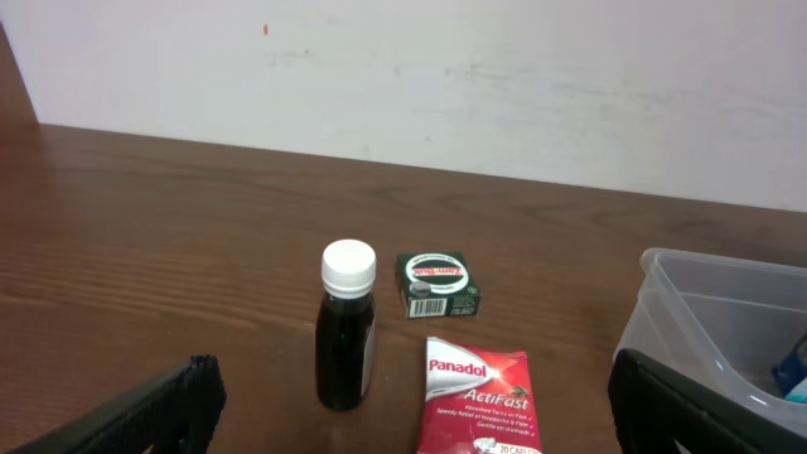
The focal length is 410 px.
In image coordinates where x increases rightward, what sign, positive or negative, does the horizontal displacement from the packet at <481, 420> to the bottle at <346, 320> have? Negative
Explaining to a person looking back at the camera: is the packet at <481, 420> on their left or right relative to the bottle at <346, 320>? Left
